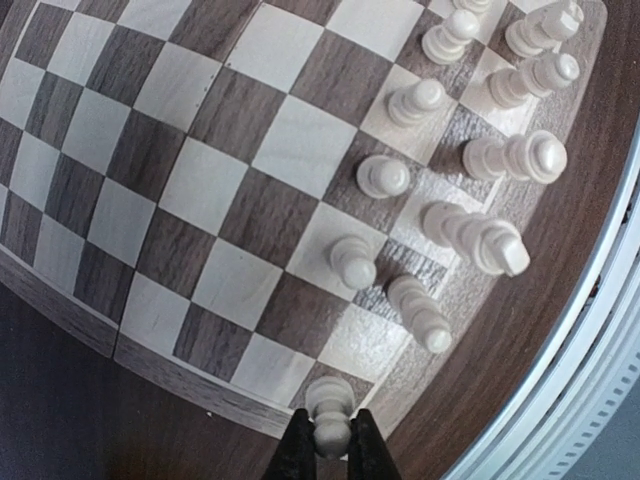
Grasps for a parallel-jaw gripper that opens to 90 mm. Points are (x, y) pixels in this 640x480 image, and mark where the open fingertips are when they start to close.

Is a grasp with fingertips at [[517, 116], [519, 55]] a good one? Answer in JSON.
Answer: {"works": true}

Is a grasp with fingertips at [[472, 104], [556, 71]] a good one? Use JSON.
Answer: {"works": false, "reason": "blocked"}

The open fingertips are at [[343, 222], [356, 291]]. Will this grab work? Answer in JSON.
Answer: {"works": true}

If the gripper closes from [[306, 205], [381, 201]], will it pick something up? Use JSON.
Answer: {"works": false, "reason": "misses"}

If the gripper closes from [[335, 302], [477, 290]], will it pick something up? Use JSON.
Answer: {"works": false, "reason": "blocked"}

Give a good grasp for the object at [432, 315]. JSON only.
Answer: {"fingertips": [[362, 288], [452, 319]]}

